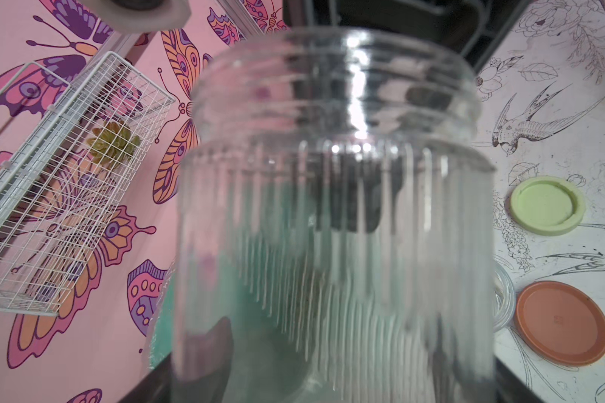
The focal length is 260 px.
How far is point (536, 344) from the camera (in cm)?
29.3
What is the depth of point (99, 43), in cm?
43.7
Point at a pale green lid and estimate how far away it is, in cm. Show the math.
Pixel: (547, 202)
Edge pixels: (547, 176), (547, 235)
Apparent size = 235 − 176 = 59 px
Real size ≈ 8.0 cm
Distance from the camera = focal length × real size ÷ apparent size = 260 × 8.0 ÷ 59 = 35.3 cm
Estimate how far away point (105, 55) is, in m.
0.408
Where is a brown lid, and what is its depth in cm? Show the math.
Pixel: (560, 320)
Edge pixels: (548, 359), (576, 288)
Apparent size = √((576 − 548)² + (359 − 288)²) = 76 px
Real size ≈ 8.2 cm
Distance from the camera = focal length × real size ÷ apparent size = 260 × 8.2 ÷ 76 = 28.1 cm
